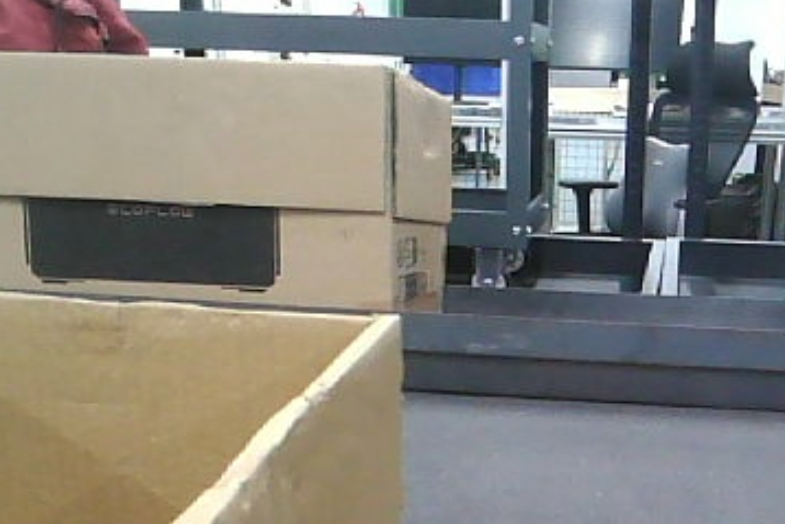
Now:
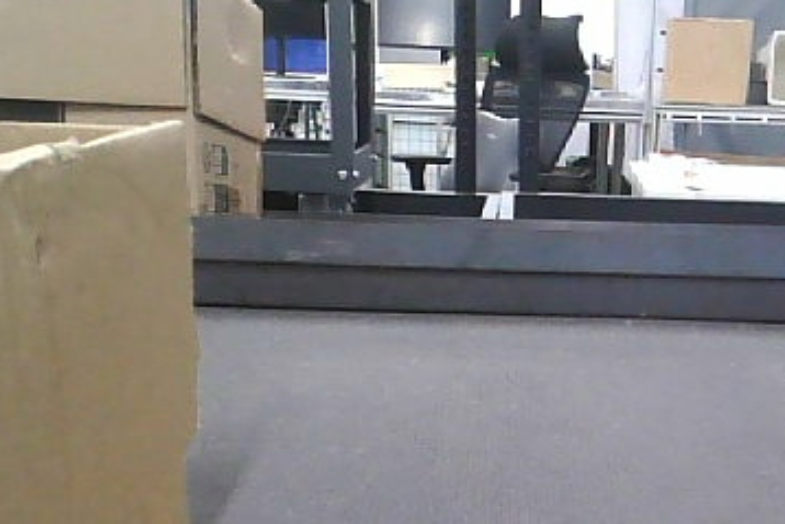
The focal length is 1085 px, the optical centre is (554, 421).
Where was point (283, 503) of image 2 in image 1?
out of view
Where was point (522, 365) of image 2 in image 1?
[685, 469]
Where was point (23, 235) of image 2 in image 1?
[287, 489]
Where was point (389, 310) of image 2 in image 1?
[560, 398]
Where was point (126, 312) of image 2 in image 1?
[351, 502]
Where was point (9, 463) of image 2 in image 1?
out of view
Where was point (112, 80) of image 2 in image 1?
[321, 186]
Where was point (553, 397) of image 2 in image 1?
[714, 511]
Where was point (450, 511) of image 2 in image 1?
out of view
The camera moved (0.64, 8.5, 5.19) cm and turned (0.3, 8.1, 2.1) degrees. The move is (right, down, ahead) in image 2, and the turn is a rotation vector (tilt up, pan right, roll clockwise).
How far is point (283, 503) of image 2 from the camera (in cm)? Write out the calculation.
In image 1: out of view, so can't triangulate
Depth ≈ 58.0 cm
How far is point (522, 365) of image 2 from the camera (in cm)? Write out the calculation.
In image 1: (685, 469)
Lens distortion: small
Corrected for the turn = (685, 469) rotated by (-0.3, -8.1, -2.1) degrees = (533, 472)
Parallax in y = 472 - 365 = 107 px
Pixels from centre = 472 - 421 = 51 px
Depth = (focal length × move down - pixels from centre × move ahead) / parallax = (1085 × 8.5 - 51 × 5.19) / 107 = (9222.5 - 264.69) / 107 = 8957.81 / 107 = 83.7 cm
